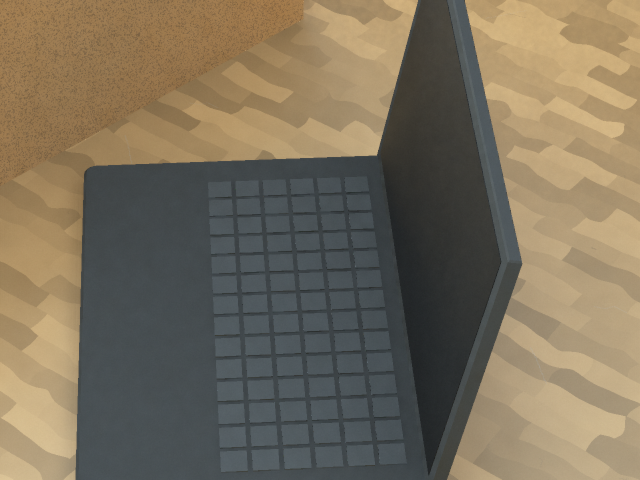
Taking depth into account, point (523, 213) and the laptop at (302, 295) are 0.2 metres apart.
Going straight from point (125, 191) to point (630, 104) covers 0.4 metres.
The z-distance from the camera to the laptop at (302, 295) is 1.2 metres.
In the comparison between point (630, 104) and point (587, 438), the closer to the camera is point (587, 438).
